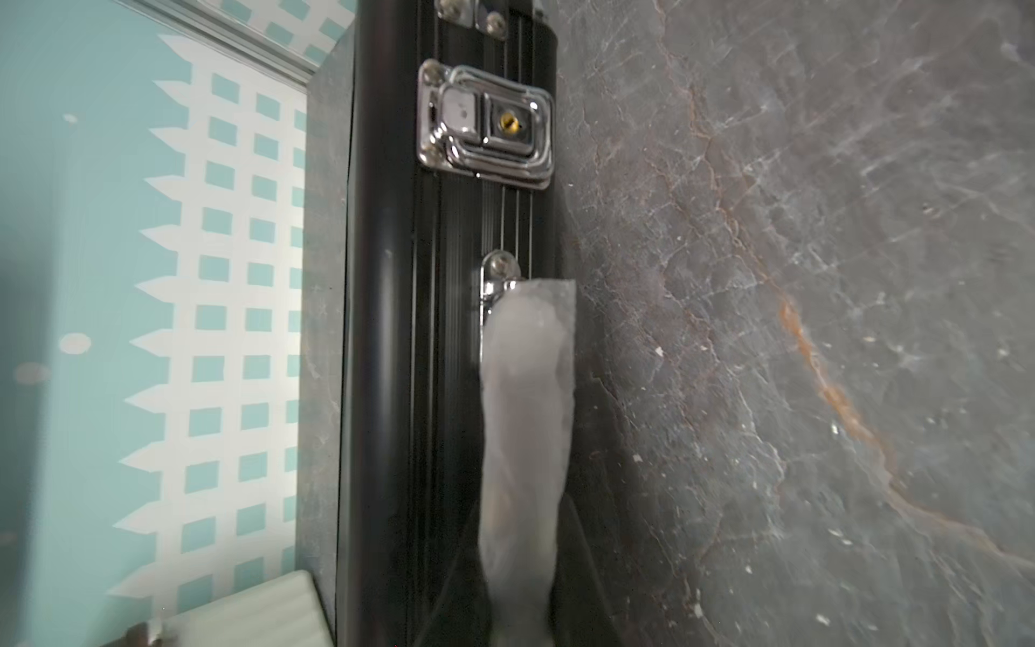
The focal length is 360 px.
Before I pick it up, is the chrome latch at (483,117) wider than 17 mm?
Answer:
Yes
